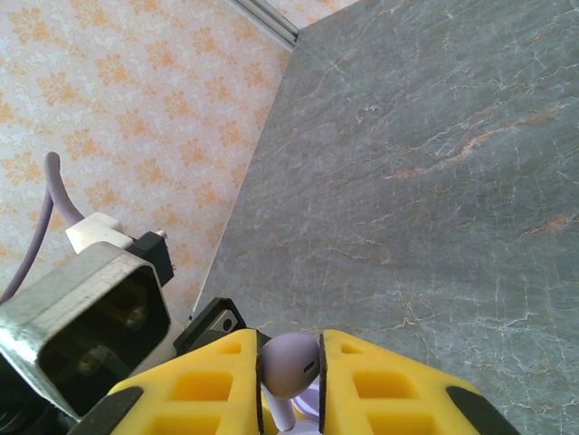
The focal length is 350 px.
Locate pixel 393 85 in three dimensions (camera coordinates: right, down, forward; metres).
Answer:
(0.132, -0.170, 0.465)

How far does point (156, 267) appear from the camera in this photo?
0.454 ft

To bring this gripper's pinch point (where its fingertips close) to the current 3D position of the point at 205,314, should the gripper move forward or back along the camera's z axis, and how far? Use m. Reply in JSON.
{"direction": "forward", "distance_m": 0.083}

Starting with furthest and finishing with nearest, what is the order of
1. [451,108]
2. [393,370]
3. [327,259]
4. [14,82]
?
[14,82], [327,259], [451,108], [393,370]

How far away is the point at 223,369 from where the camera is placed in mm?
70

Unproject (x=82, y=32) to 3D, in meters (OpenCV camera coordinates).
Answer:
(-0.356, -0.308, 0.593)

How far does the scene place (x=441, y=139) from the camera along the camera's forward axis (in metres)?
0.379

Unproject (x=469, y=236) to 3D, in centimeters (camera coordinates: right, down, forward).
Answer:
(16.1, 2.0, 32.2)

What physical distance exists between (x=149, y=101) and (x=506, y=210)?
2.041 ft

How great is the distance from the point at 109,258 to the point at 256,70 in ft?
2.438

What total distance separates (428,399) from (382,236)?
347 mm

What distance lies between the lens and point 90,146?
2.051 ft

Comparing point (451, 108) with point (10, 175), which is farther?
point (10, 175)

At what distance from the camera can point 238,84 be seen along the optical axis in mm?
761

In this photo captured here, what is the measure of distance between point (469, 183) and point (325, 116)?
28.4 centimetres

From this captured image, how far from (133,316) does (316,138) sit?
481mm

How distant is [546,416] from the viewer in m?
0.239

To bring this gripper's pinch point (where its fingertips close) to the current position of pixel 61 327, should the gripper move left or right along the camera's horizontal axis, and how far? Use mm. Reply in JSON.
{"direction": "left", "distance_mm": 64}

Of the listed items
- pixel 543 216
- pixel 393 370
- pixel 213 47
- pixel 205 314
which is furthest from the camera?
pixel 213 47

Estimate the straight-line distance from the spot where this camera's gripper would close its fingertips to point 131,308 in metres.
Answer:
0.059

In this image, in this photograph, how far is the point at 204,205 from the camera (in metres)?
0.762

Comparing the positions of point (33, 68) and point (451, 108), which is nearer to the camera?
point (451, 108)

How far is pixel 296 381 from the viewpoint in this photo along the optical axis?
84 mm

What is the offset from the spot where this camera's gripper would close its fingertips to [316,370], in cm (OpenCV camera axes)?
(0.5, 0.3, -0.6)

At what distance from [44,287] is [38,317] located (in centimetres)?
1.1

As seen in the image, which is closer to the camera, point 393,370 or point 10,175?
point 393,370

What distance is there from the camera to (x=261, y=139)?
2.334ft
